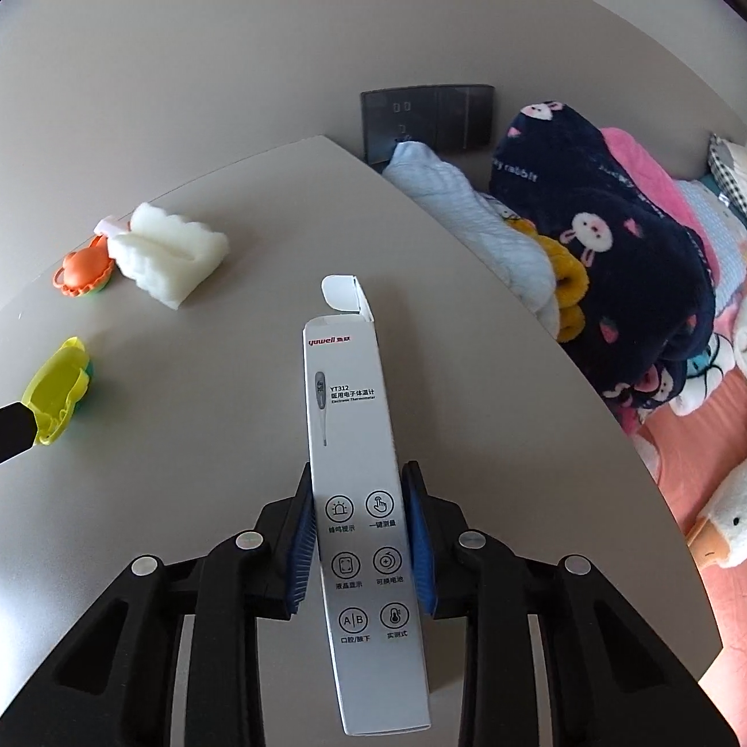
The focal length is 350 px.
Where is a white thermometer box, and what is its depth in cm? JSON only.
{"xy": [369, 589], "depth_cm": 8.7}
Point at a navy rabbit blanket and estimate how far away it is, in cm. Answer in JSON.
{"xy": [647, 304], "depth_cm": 21.7}
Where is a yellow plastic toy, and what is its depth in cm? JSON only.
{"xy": [60, 380], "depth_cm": 12.9}
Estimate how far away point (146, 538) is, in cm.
12.1
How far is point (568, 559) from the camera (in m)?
0.064
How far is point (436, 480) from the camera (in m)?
0.128
